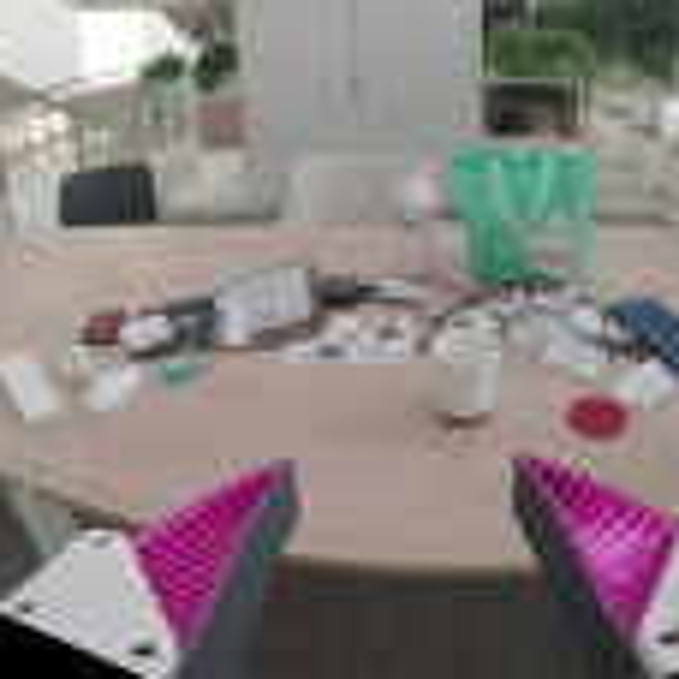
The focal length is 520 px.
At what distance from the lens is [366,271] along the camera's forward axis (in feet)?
3.645

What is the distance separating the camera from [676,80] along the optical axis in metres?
3.260

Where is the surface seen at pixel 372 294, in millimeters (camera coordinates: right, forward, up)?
(63, 1013, 86)

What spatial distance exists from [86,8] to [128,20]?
0.601m

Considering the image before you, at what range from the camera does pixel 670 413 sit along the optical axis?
62.4 centimetres

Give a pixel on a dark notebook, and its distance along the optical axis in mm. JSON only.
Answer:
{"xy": [670, 342], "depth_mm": 751}

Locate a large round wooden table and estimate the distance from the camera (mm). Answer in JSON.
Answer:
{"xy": [336, 467], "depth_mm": 644}

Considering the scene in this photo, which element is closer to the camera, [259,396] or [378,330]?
[259,396]

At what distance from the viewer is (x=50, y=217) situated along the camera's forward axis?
407.9 cm

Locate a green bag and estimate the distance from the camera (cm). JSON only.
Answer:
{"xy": [521, 205], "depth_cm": 92.2}

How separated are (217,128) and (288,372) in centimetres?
307.4

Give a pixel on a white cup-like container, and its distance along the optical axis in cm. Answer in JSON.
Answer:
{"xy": [467, 366], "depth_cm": 63.1}

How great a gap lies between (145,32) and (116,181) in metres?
4.378

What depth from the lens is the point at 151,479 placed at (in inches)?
25.35

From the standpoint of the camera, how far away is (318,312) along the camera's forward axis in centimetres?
92.9

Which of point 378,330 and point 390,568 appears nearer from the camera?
point 390,568

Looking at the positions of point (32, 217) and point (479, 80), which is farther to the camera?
point (32, 217)

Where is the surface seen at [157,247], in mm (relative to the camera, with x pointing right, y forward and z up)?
(-505, 1360, 238)

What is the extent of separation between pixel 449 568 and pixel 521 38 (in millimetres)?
3315

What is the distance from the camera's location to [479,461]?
2.040ft

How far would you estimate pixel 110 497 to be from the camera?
2.015 feet
